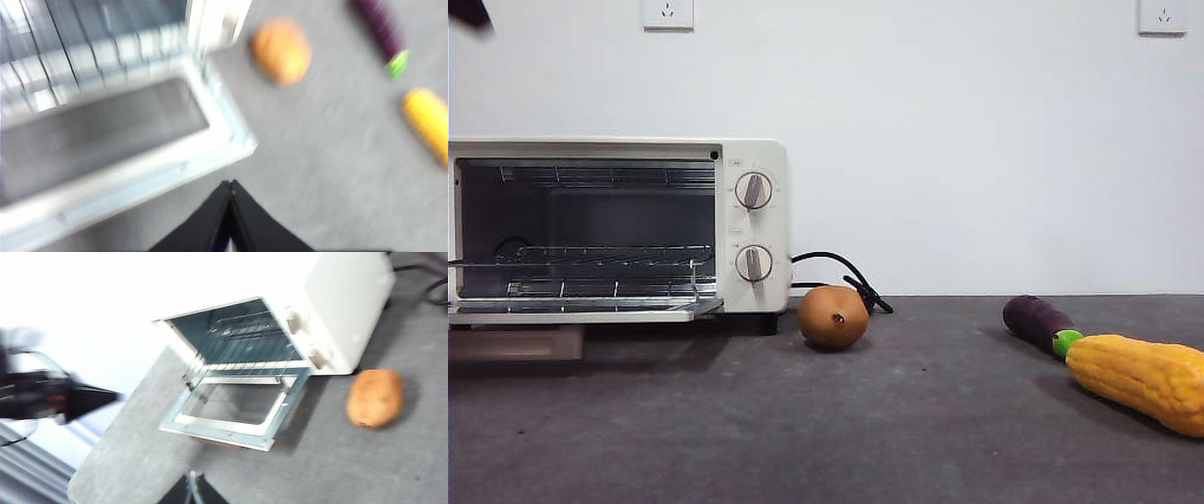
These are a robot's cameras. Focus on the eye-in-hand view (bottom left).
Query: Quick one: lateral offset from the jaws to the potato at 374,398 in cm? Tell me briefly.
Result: Looks like 22.6 cm right.
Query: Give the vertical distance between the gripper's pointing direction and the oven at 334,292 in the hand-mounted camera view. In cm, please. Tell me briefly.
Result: Jog 4.4 cm up.
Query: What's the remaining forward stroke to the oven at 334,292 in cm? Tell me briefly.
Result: 40.1 cm more.
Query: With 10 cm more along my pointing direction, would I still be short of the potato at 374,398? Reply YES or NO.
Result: YES
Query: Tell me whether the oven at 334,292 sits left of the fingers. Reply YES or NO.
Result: NO
